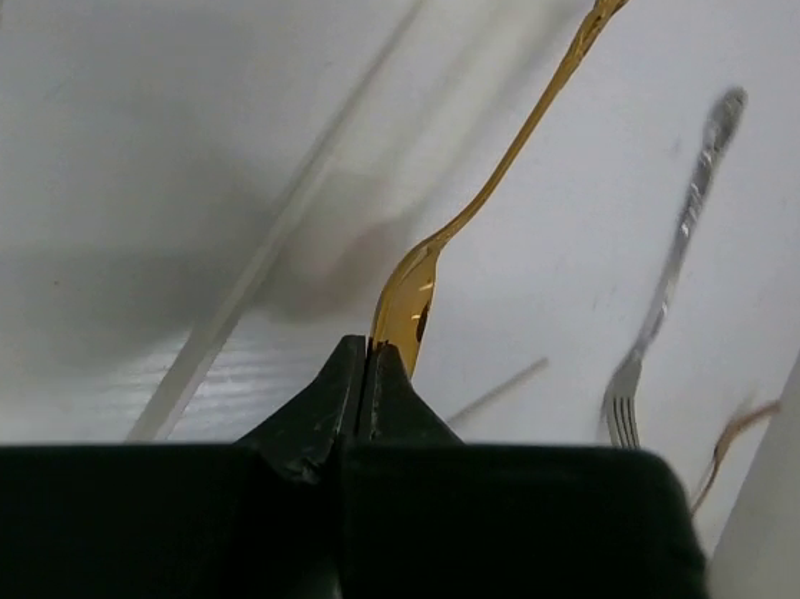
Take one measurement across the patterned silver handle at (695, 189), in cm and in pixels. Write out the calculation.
Physical size: about 13.7 cm
Endpoints: (633, 355), (735, 87)
Apparent size = sqrt((735 - 633)^2 + (355 - 87)^2) = 287 px
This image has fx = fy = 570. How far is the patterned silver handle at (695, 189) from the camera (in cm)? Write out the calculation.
Depth = focal length * physical size / apparent size = 570 * 13.7 / 287 = 27.2 cm
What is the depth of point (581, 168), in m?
0.215
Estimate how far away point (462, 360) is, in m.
0.211
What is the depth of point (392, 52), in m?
0.153
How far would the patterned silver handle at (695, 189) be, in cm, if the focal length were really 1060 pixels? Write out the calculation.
Depth = focal length * physical size / apparent size = 1060 * 13.7 / 287 = 50.6 cm
